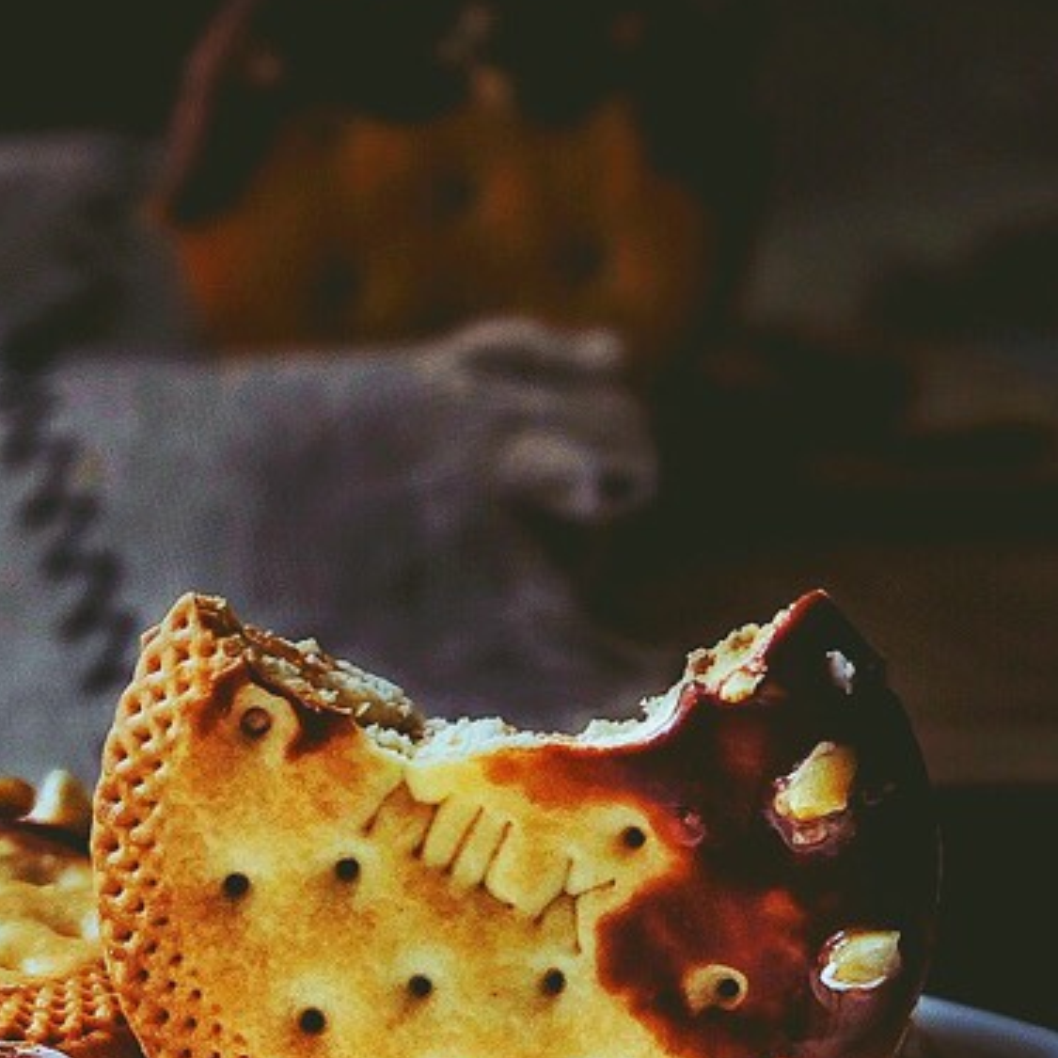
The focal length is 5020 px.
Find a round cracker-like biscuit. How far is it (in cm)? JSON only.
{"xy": [514, 932], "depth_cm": 38.8}
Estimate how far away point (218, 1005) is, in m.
0.382
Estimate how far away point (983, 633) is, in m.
0.568
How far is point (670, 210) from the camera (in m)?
0.602
